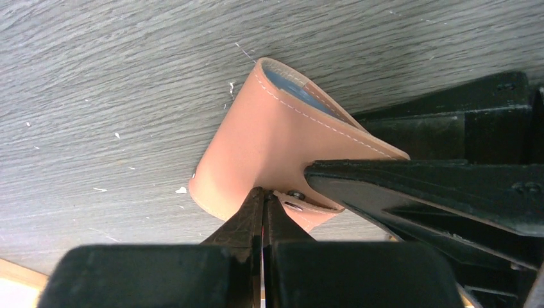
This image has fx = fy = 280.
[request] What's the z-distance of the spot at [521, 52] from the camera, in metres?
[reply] It's about 0.103 metres away.
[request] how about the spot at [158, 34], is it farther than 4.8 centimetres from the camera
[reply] Yes
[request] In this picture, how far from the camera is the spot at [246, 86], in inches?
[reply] It's roughly 4.5 inches from the lens.
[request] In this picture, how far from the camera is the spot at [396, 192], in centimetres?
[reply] Close to 9.7 centimetres.
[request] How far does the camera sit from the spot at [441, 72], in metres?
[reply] About 0.112 metres from the camera.
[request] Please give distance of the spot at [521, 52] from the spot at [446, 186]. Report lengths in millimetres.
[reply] The distance is about 64 millimetres.
